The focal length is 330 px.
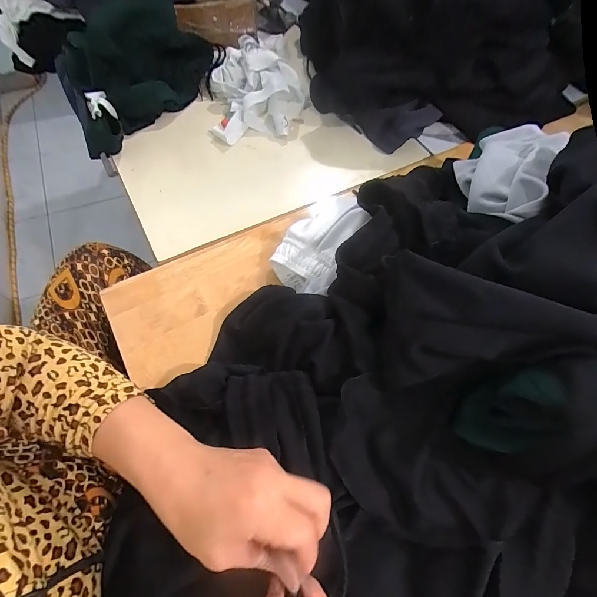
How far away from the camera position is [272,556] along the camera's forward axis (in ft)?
0.68

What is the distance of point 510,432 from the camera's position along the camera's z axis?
272 mm

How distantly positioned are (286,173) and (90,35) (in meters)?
0.39

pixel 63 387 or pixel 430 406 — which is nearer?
pixel 63 387

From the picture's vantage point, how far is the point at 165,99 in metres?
0.62

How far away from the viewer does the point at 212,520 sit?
0.20 m

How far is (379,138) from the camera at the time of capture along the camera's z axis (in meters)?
0.63

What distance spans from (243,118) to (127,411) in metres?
0.58

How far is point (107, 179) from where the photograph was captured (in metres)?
1.31

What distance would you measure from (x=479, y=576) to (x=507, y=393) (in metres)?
0.15

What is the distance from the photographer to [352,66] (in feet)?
1.91

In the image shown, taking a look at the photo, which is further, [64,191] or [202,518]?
[64,191]

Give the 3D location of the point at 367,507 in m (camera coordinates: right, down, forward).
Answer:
(0.067, 0.205, 0.322)

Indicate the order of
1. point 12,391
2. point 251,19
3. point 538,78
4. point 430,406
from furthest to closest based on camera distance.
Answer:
point 251,19 > point 538,78 > point 430,406 > point 12,391

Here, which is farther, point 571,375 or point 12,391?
point 12,391

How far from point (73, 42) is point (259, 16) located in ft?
1.96

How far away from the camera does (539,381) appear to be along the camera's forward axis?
0.816 feet

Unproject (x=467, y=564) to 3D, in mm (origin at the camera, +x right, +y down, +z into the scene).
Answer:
(139, 220, 272)

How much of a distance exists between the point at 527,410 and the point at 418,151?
1.736 ft

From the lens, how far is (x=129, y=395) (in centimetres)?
27.5

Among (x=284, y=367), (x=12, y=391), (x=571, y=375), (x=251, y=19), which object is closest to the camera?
(x=571, y=375)

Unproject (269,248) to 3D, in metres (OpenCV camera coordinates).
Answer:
(-0.044, -0.077, 0.503)

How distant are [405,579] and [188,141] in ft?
2.24
